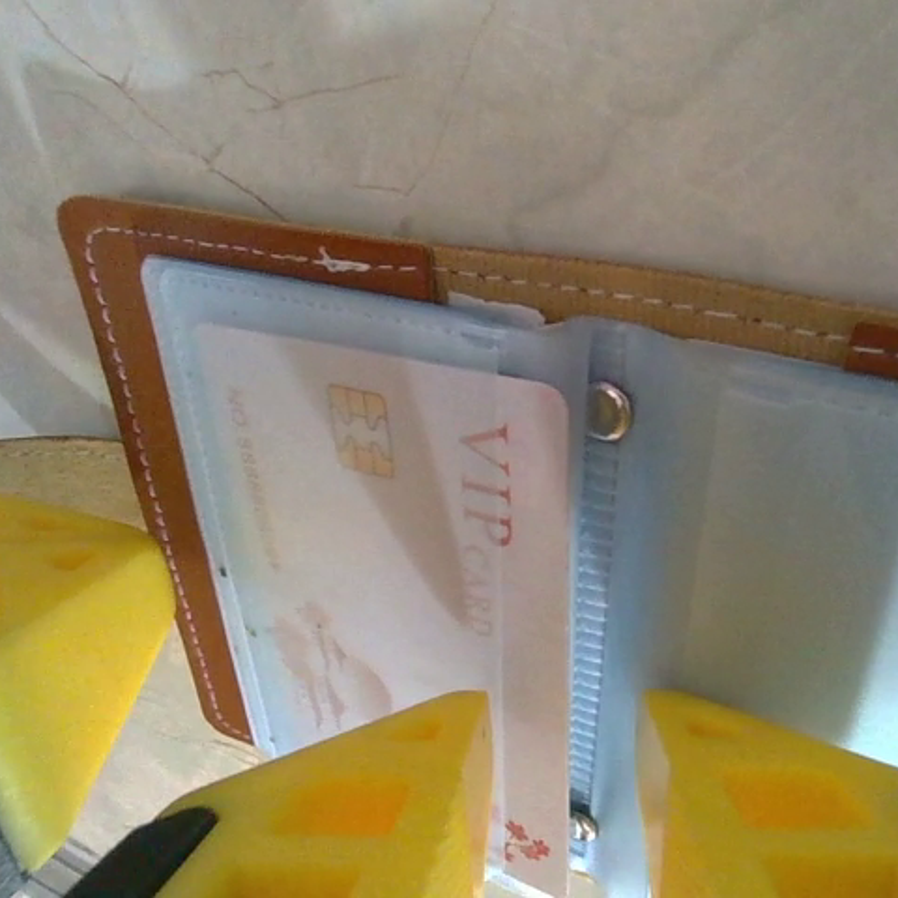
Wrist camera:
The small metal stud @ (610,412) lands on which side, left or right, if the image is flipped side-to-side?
Left
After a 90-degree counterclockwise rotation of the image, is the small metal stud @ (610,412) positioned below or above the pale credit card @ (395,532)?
Above
